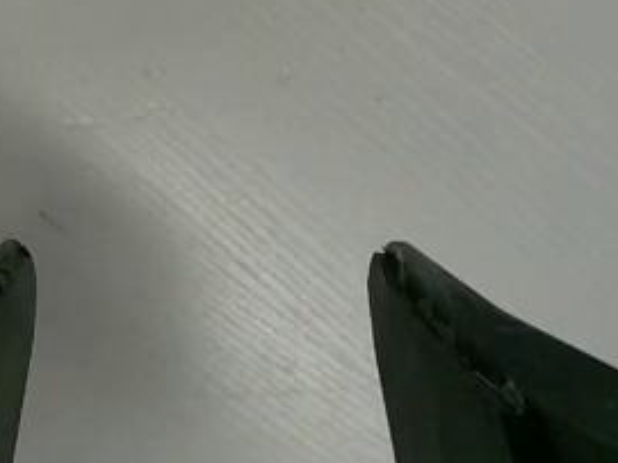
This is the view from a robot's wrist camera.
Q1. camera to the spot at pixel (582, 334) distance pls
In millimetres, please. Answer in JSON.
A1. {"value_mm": 317}

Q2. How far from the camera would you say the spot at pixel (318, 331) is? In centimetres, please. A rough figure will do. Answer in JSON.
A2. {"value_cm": 29}

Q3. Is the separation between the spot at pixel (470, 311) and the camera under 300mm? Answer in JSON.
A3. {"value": true}

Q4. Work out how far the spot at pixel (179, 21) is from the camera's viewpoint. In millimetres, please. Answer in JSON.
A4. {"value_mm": 283}

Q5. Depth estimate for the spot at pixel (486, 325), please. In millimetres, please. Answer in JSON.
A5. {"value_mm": 110}

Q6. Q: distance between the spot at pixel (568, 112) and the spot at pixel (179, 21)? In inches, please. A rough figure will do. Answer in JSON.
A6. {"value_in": 5}

